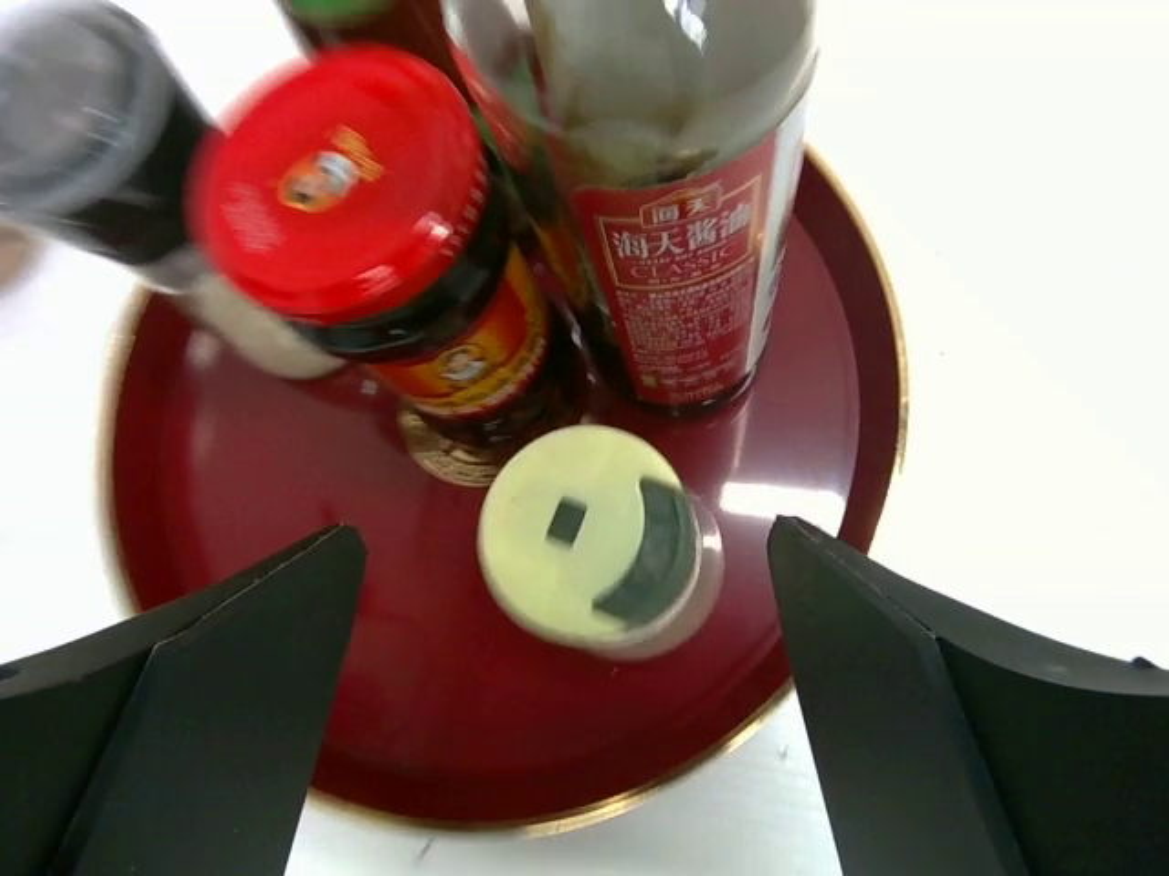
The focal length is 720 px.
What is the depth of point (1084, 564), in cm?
23.8
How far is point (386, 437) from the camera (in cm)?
28.5
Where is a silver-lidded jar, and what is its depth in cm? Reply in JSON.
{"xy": [73, 112], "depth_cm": 17.5}
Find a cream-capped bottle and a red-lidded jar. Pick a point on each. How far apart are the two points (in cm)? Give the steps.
Cream-capped bottle: at (594, 539), depth: about 15.4 cm
Red-lidded jar: at (347, 181), depth: about 15.3 cm
Difference across the image: about 9.3 cm
Depth difference = 15.4 - 15.3 = 0.1 cm
Distance = sqrt(difference across the image^2 + depth difference^2) = sqrt(9.3^2 + 0.1^2) = 9.3 cm
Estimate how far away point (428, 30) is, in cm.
18.8
